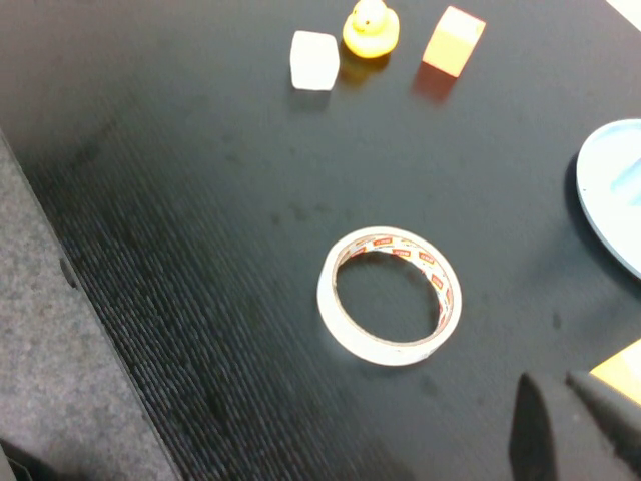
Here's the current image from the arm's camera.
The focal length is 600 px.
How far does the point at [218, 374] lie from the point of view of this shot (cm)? 32.2 centimetres
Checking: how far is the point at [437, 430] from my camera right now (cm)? 32.7 centimetres
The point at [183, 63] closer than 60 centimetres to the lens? yes
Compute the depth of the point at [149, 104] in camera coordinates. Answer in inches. 16.0 inches
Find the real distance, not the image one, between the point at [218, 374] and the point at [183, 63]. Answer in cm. 23.0 centimetres
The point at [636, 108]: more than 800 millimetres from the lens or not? no
